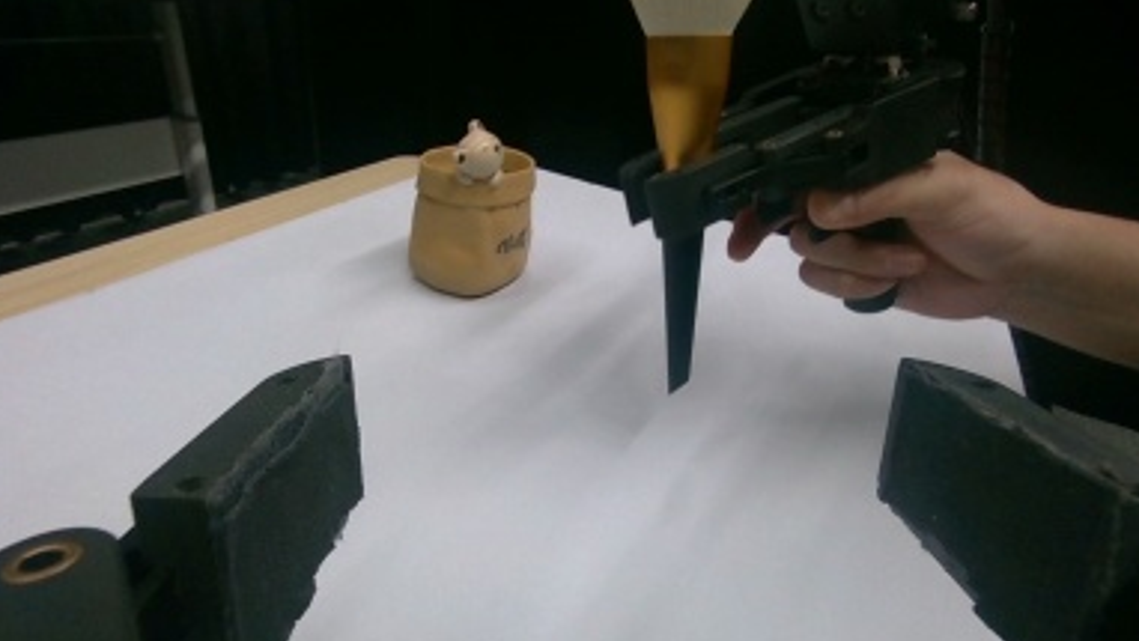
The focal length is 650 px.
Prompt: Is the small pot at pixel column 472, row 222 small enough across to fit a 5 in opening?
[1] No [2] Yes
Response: 2

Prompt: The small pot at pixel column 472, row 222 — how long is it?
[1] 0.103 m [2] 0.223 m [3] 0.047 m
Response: 1

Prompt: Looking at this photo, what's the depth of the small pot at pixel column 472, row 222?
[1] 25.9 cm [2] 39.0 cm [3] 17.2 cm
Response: 2

